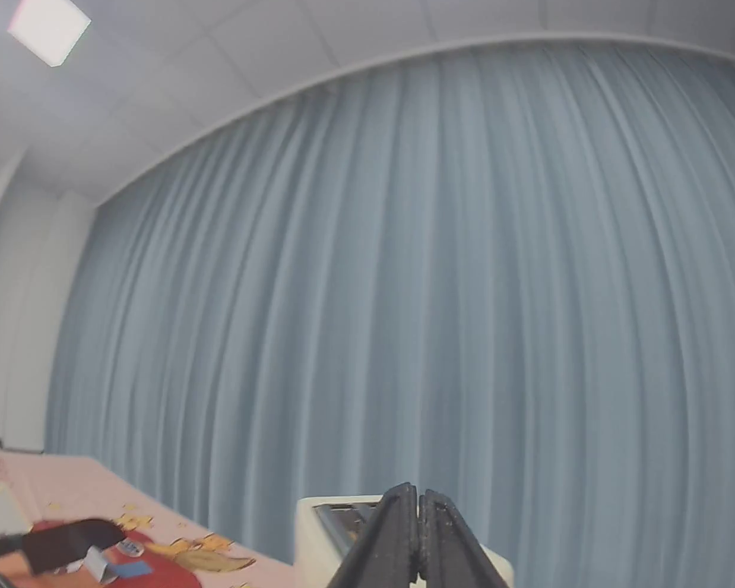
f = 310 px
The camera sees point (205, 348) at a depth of 131.0 centimeters.
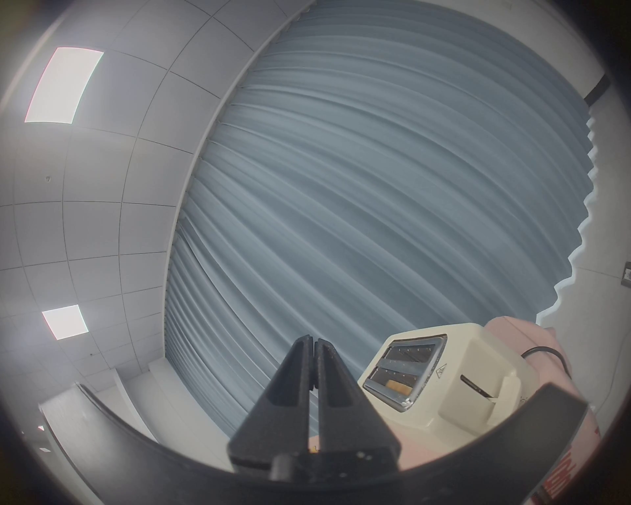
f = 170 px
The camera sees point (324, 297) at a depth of 90.5 centimeters.
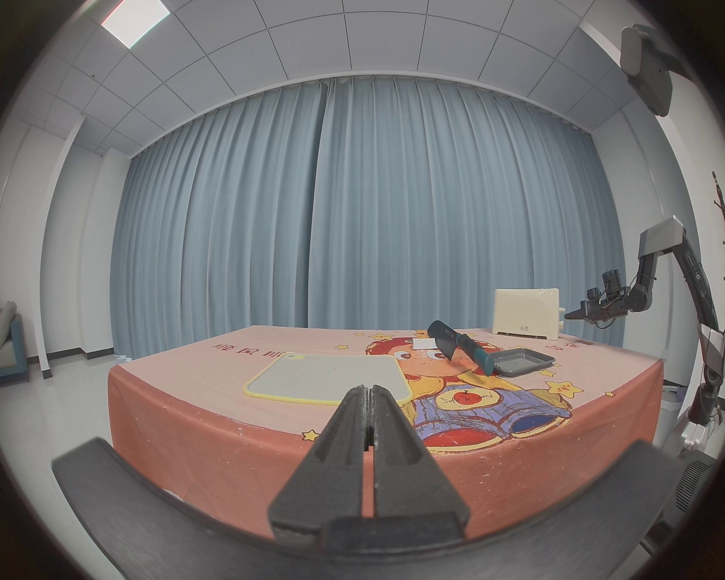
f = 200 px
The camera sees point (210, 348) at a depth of 41.6 centimeters.
